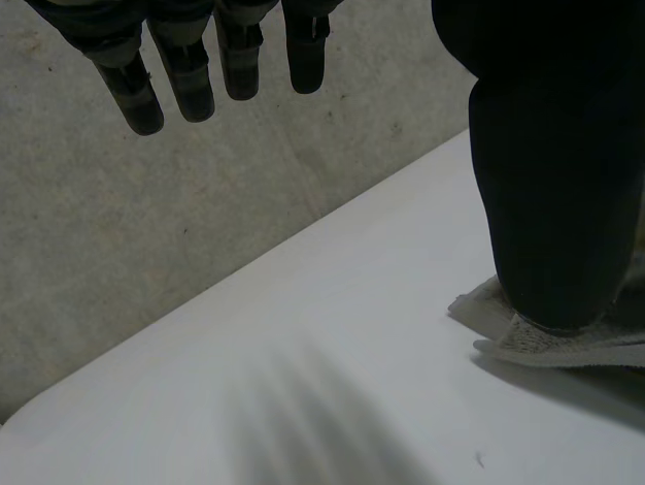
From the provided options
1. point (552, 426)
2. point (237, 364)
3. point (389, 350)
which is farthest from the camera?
point (237, 364)

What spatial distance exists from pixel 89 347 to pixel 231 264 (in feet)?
0.804

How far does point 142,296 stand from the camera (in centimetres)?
62.6

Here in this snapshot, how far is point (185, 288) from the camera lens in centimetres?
65.0

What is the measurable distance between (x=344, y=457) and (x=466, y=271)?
0.201 m

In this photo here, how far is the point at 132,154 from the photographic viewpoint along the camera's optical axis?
0.588 metres

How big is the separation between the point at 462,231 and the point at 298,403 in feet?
0.845

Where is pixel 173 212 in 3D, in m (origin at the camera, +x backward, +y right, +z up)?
(-0.624, -0.230, 0.047)

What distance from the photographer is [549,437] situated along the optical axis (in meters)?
0.202

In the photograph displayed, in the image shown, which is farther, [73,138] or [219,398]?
[73,138]

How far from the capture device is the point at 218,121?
0.629 meters

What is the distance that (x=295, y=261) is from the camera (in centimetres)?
59.2

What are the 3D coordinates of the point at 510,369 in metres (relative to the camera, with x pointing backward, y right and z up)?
(-0.250, 0.117, -0.079)

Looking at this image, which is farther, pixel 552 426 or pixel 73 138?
pixel 73 138

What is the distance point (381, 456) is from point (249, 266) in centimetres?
46.4

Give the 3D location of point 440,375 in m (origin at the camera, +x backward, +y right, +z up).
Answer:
(-0.272, 0.080, -0.090)

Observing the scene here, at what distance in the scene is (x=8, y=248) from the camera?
54.6cm

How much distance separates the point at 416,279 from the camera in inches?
15.67

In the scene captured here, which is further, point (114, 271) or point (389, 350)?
point (114, 271)

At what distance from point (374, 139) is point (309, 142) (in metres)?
0.129

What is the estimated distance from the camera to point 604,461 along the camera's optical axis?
0.181 metres

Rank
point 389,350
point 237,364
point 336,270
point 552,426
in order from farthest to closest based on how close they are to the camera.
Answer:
point 336,270 > point 237,364 > point 389,350 > point 552,426

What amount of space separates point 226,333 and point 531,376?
340 millimetres
